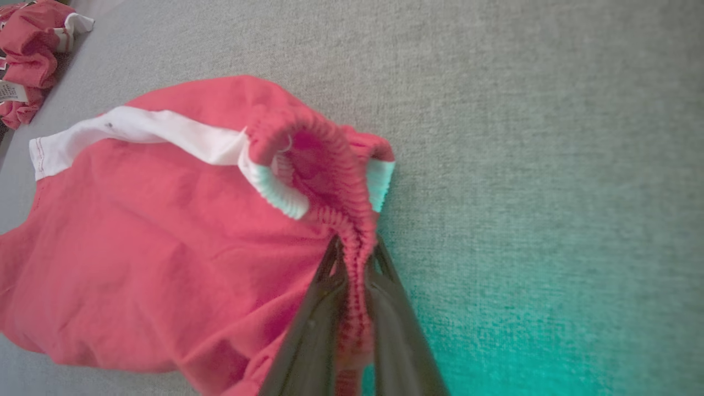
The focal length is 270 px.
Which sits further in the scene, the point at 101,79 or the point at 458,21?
the point at 101,79

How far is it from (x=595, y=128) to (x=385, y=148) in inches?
2.62

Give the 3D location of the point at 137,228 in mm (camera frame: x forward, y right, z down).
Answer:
(124, -100, 4)

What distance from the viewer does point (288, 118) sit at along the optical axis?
0.066 metres

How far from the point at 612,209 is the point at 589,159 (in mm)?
17

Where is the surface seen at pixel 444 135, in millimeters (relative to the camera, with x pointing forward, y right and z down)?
(100, 34, -31)

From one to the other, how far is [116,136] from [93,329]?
9.4 cm

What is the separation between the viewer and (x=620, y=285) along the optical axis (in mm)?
75

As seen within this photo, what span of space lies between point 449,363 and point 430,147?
76 millimetres

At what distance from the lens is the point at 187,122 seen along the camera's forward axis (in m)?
0.111

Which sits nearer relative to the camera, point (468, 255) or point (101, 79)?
point (468, 255)

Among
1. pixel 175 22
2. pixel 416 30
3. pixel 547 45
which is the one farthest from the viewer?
pixel 175 22

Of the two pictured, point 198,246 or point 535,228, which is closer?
point 535,228

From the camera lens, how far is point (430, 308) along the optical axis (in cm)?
9.4

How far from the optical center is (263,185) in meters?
0.073

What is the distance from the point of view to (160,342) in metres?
0.107

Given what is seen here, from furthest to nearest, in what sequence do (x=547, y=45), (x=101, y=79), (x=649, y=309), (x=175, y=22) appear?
(x=101, y=79) > (x=175, y=22) > (x=547, y=45) > (x=649, y=309)

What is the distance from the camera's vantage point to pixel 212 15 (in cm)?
17.8

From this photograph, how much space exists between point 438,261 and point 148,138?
5.47 inches

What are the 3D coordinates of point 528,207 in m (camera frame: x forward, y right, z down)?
(0.086, 0.057, -0.004)

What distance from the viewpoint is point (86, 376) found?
0.175 metres

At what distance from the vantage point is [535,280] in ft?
0.272

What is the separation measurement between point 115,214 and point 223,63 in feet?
0.339
